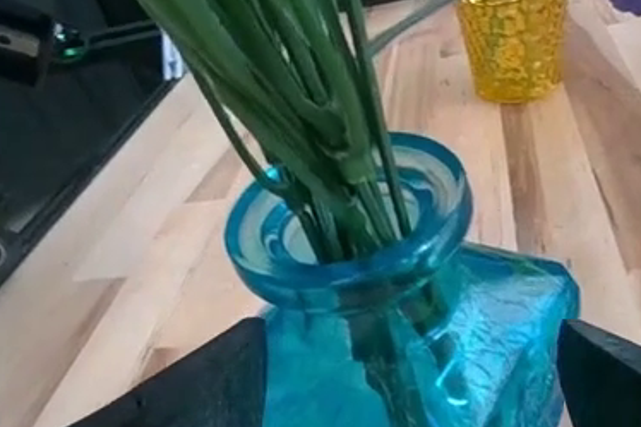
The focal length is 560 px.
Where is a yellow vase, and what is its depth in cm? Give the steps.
Position in the image: (513, 14)
Edges: (467, 48), (562, 25)
Size in the image = √((562 − 467)² + (48 − 25)²) = 98 px
Actual size ≈ 6.1 cm
Depth = focal length × actual size ÷ size in the image = 560 × 6.1 ÷ 98 = 34.9 cm
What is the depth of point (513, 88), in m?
0.369
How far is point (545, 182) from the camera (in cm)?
30.0
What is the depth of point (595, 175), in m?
0.294
